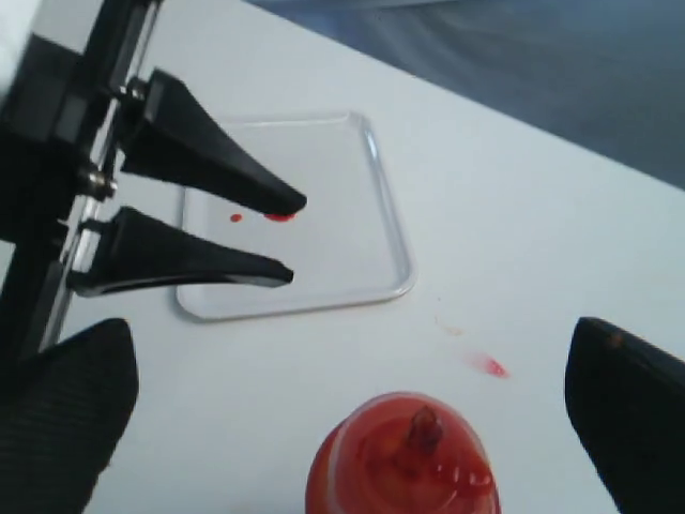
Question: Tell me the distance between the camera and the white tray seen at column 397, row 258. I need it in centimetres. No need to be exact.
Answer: 48cm

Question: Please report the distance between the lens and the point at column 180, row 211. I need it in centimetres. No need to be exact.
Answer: 51cm

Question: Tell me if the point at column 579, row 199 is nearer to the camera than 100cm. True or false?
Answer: True

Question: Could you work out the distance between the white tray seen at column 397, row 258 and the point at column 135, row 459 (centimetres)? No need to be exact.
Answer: 40cm

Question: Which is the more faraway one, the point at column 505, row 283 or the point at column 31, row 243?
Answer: The point at column 505, row 283

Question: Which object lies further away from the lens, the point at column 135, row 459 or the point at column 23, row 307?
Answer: The point at column 23, row 307

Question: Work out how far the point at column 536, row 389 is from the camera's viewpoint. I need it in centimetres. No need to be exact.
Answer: 11cm

